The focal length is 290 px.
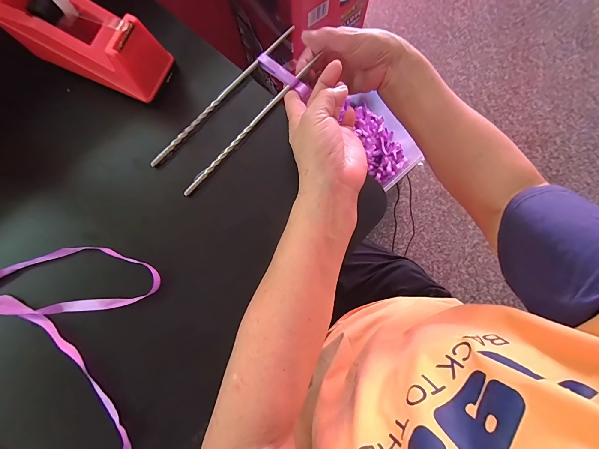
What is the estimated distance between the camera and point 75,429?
35.3cm

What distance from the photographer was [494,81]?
3.914ft

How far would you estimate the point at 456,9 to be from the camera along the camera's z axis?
4.185 ft

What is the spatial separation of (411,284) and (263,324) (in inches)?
12.80

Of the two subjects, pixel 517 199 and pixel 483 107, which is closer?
pixel 517 199

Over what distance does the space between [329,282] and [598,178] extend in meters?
1.438

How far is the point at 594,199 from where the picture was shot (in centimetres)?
111.6

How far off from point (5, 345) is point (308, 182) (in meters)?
0.374

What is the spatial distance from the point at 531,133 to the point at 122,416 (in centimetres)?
148.9

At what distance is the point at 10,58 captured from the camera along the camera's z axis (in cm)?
32.8

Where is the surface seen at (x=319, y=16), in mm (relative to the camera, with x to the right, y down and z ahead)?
(34, -357, 505)

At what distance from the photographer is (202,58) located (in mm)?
342

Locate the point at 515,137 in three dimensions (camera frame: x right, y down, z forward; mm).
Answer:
(849, -341, 1156)

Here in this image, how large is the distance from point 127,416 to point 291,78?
379 millimetres

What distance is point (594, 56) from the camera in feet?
4.073

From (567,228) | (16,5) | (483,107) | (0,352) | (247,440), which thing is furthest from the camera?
(483,107)

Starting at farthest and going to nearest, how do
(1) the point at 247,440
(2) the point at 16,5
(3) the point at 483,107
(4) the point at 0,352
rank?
(3) the point at 483,107, (4) the point at 0,352, (2) the point at 16,5, (1) the point at 247,440

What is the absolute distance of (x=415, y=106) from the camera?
350mm

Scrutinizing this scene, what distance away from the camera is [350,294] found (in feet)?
1.694

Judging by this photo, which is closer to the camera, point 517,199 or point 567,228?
point 567,228

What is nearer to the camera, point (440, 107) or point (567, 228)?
point (567, 228)

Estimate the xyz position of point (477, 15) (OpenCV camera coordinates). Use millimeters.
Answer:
(776, -908, 1278)

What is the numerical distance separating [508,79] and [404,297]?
4.010ft
